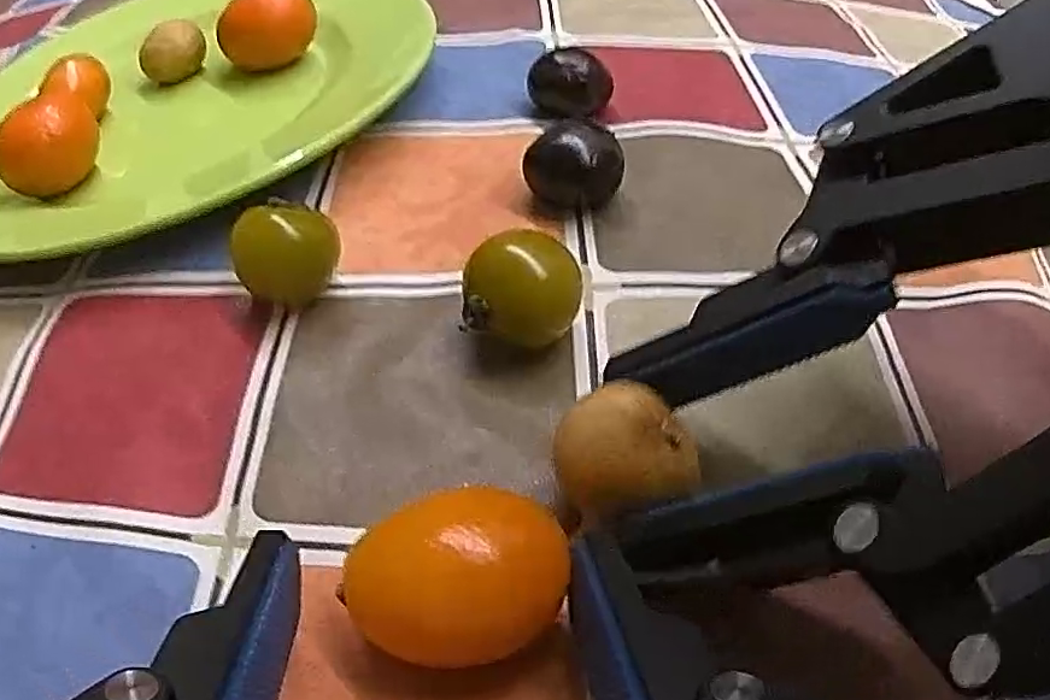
Q: Relative to where the yellowish fruit at (625,454) is in the frame, is the green plate at (223,133) up or down?
A: up
Q: Which horizontal direction does the yellowish fruit at (625,454) take toward the green plate at (223,133) in this image, right or left?
A: left
Q: Depth check: is the green plate at (223,133) closer to or farther from the camera than the yellowish fruit at (625,454) is? Answer closer or farther.
A: farther
Q: Estimate the width of the yellowish fruit at (625,454): is it below 40 mm?
A: yep
